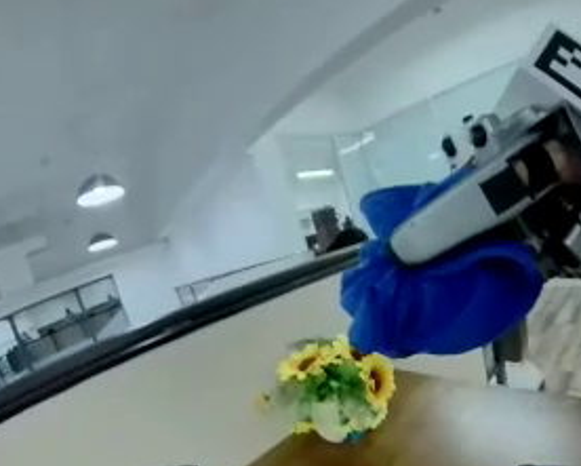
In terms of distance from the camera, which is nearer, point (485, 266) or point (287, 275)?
point (485, 266)

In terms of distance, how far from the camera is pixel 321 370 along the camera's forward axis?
0.47 meters

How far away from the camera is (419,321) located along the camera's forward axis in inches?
6.17

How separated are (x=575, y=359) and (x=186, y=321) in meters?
2.14

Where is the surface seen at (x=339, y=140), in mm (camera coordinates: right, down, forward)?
(657, -1315, 4502)

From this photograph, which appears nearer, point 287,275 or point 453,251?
point 453,251

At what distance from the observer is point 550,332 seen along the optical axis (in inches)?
68.99

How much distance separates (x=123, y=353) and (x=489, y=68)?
13.298 feet

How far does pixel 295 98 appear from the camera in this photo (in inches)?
103.21

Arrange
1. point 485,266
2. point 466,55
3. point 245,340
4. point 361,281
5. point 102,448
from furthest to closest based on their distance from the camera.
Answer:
point 466,55, point 245,340, point 102,448, point 361,281, point 485,266

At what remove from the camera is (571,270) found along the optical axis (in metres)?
0.15

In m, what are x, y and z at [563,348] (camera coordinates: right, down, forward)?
(1.772, 0.684, 1.487)

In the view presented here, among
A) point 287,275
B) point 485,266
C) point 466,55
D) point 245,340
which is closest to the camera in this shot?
point 485,266

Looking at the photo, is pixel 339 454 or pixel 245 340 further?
pixel 245 340

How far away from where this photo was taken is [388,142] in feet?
13.81

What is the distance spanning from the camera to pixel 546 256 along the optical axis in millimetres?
162

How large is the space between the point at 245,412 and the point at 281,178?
3318mm

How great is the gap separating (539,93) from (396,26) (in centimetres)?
207.4

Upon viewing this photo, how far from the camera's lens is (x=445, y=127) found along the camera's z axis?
11.487 feet

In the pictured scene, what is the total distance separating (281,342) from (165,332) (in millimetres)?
202

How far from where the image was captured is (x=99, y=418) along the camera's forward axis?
0.39m

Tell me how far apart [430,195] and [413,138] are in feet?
13.54

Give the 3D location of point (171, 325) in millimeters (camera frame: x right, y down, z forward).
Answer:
(-197, 142, 503)
